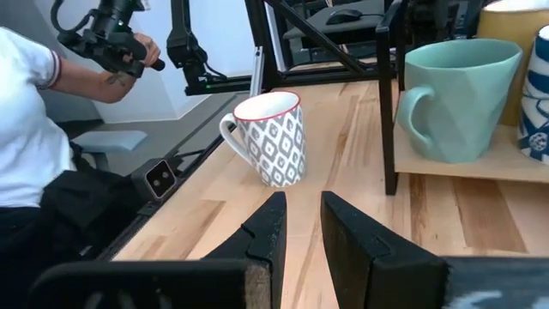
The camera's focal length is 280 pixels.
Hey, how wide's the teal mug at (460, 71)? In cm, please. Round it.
8 cm
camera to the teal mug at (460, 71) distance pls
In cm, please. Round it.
21 cm
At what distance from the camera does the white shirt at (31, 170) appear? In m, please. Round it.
0.58 m
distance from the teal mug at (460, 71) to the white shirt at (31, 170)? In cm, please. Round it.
76 cm
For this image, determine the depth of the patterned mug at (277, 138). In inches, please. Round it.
13 in
